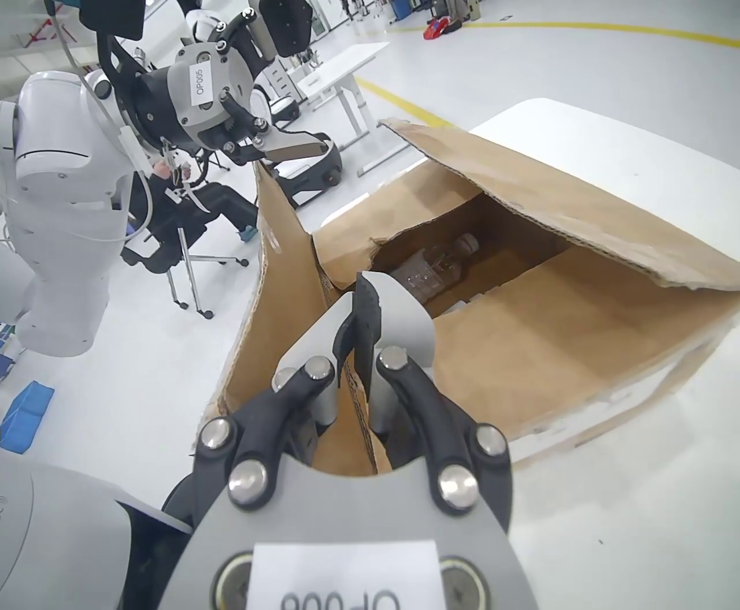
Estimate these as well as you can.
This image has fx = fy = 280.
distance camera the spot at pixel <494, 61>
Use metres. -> 2.186 m
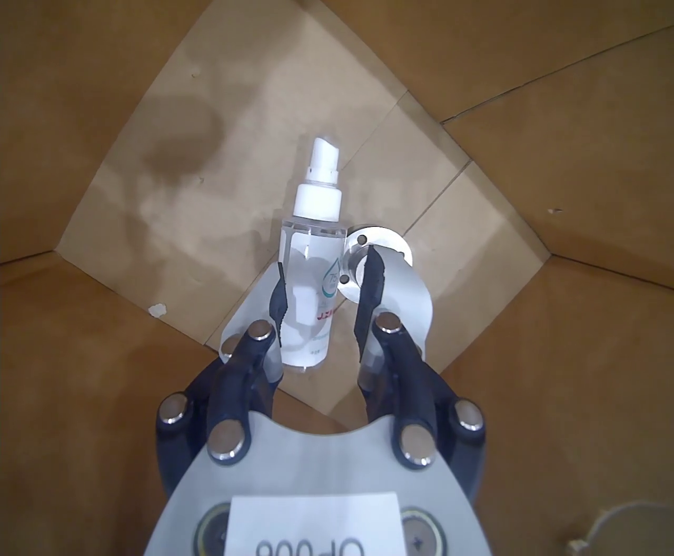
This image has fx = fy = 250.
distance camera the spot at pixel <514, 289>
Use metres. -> 0.196 m
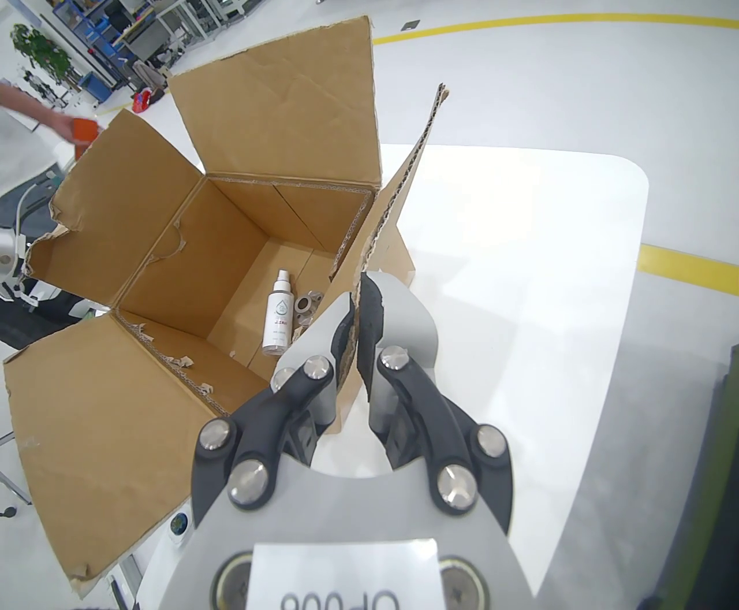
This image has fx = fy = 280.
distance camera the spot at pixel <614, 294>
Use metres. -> 0.282 m
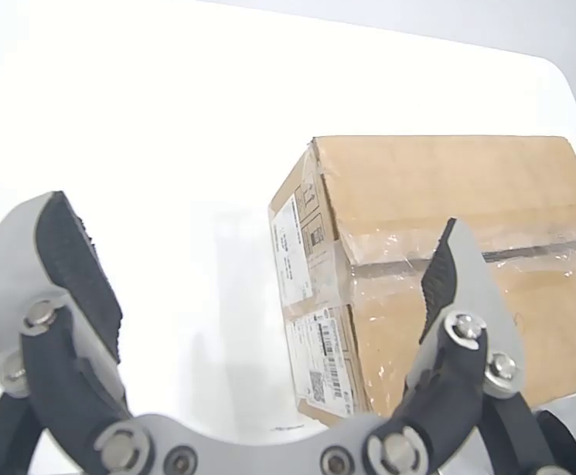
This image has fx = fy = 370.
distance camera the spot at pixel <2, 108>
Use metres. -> 0.395 m
